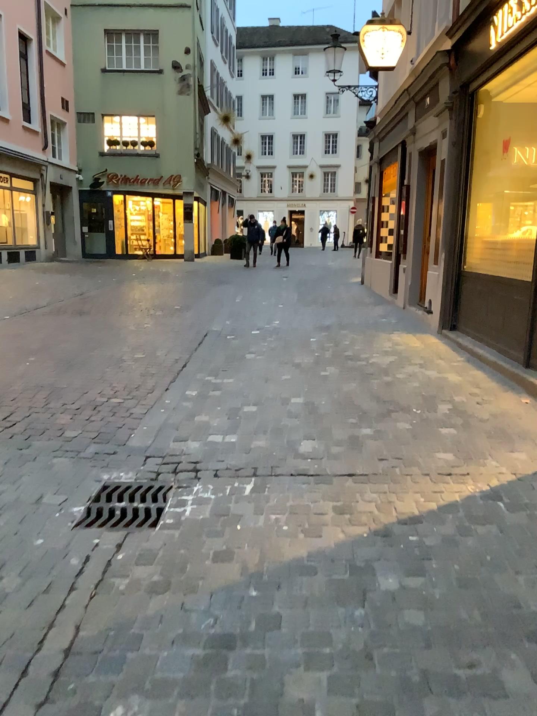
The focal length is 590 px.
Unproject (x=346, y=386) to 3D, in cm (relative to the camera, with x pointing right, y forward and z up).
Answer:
(63, 472, -28)

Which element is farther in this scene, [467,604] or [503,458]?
[503,458]

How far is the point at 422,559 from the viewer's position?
2.27m

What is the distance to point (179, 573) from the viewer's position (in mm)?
2207

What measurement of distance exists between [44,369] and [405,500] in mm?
3356

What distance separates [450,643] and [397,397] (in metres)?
2.68

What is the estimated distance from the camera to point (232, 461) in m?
3.30

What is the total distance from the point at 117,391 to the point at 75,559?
7.65 feet

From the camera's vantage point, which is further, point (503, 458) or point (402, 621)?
point (503, 458)

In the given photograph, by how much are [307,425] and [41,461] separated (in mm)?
1622

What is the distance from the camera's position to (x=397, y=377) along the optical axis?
4.95 m

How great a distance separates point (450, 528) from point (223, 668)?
1.20 m

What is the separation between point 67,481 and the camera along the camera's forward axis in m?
3.02

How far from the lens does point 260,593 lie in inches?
81.7

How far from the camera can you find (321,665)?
1.73 m

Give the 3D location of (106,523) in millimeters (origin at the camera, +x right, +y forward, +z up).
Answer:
(-705, 2600, -757)

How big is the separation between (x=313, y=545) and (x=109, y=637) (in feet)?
2.85

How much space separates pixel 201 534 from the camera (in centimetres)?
249

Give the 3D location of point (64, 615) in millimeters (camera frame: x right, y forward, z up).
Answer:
(-674, 1972, -880)

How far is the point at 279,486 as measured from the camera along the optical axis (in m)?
2.95
